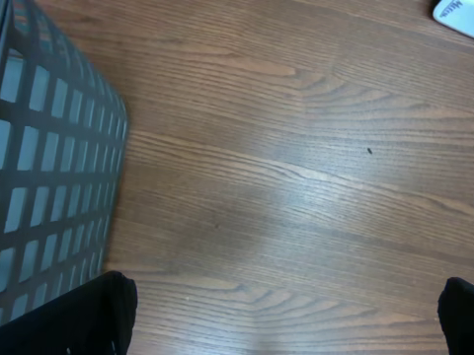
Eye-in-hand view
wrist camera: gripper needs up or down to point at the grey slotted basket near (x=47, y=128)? up
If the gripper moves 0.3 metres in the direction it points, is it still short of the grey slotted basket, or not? no
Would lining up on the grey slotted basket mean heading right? no
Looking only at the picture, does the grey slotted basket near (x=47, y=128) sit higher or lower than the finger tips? higher
